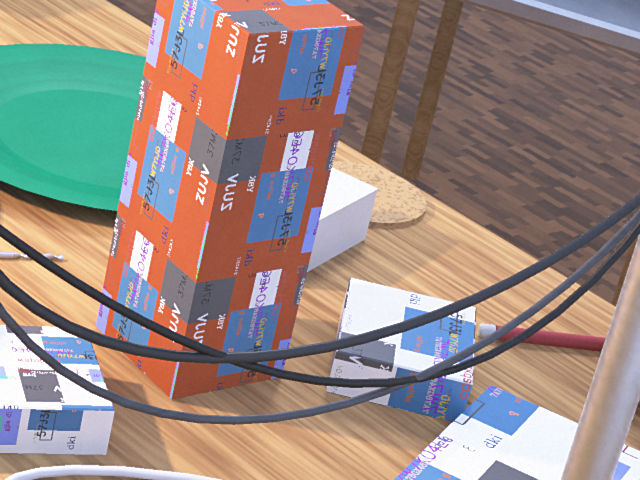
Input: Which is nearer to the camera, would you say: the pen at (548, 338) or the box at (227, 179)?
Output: the box
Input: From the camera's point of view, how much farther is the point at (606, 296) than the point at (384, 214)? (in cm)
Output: 160.0 cm
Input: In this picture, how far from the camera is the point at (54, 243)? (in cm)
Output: 114.8 cm
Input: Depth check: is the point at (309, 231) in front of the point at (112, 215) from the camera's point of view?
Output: yes
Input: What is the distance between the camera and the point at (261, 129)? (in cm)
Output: 97.0 cm
